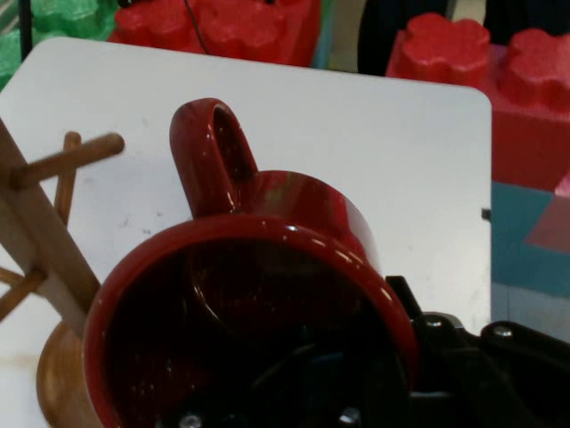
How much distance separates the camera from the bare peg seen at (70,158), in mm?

About 223 millimetres.

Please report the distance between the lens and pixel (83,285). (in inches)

About 12.5 inches.

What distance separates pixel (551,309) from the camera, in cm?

I'd say 110.6 centimetres.

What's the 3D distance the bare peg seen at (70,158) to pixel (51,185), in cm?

My estimate is 41.3 centimetres.

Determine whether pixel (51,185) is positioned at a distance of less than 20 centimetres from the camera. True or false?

false

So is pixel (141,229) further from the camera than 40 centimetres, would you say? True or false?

true

